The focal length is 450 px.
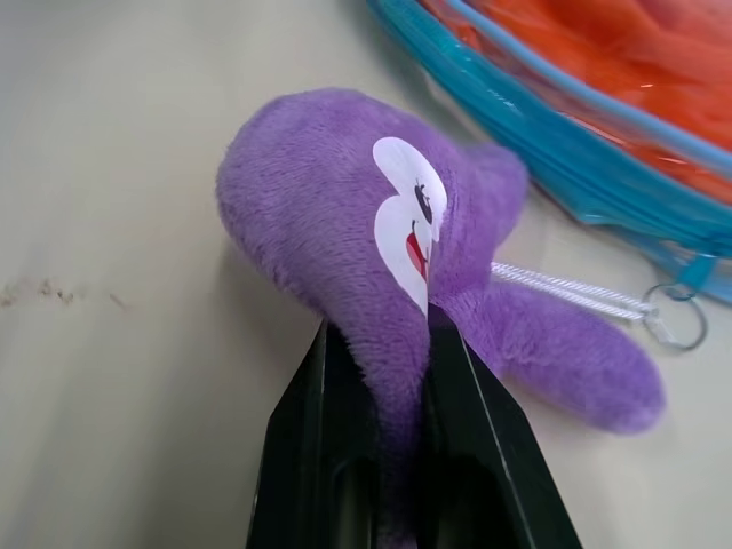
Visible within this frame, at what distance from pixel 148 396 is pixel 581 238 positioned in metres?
0.140

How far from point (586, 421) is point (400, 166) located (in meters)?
0.079

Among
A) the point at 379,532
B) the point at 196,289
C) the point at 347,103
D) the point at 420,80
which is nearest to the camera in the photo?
the point at 379,532

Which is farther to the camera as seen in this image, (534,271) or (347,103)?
(534,271)

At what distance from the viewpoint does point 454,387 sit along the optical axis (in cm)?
6.0

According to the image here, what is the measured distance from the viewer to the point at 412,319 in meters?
0.067

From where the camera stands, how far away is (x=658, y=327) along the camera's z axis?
0.135m

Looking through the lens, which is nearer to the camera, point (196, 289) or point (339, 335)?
point (339, 335)

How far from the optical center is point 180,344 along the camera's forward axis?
0.388ft

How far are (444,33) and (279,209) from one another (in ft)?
0.382

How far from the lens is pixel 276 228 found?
0.075 meters

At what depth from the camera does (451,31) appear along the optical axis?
15.6 centimetres

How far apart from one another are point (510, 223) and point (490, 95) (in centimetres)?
4.9

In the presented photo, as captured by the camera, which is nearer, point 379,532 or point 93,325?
point 379,532

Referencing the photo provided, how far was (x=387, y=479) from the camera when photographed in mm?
64

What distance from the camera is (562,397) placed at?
0.108 m

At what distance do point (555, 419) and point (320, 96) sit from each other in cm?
9.6

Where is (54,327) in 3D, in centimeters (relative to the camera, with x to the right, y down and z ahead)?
(-7.9, 1.4, 11.7)

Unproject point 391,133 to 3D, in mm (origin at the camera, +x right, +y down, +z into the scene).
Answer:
(7, -29, 92)

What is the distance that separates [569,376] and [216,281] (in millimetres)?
93

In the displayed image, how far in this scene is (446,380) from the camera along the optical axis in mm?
60

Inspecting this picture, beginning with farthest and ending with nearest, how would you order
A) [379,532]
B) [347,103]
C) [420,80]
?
1. [420,80]
2. [347,103]
3. [379,532]

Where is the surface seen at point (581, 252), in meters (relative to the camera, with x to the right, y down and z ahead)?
(0.074, -0.008, 0.149)
